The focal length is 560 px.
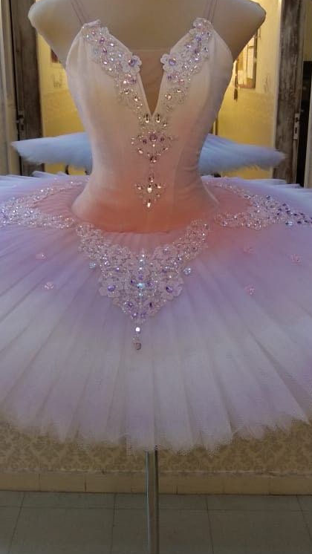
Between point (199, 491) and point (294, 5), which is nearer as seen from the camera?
point (294, 5)

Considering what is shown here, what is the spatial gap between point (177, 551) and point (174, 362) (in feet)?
3.20

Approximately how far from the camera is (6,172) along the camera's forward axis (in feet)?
4.91

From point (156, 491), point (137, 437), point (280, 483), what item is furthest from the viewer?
point (280, 483)

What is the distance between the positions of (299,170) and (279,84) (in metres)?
0.23

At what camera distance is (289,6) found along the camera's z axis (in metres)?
1.36

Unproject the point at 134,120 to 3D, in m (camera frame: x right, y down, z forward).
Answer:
(-0.04, -0.28, 0.98)

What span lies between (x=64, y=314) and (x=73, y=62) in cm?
49

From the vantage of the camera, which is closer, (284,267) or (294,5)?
(284,267)

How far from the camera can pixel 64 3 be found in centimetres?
102

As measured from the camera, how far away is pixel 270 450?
1.66 meters

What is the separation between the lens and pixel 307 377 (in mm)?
749

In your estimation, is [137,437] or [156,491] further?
[156,491]

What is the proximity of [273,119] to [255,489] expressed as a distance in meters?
1.06

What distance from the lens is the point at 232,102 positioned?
129 centimetres

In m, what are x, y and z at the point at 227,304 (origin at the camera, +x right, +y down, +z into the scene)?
(0.10, 0.04, 0.83)

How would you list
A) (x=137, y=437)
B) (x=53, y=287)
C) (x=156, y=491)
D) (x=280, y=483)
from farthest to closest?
(x=280, y=483) → (x=156, y=491) → (x=53, y=287) → (x=137, y=437)

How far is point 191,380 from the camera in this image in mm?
736

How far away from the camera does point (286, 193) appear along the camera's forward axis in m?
1.29

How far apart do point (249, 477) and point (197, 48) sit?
4.04 ft

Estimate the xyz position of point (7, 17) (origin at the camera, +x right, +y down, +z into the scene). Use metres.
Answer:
(-0.37, -0.65, 1.36)

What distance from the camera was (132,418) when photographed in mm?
723

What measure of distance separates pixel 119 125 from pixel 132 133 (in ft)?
0.09
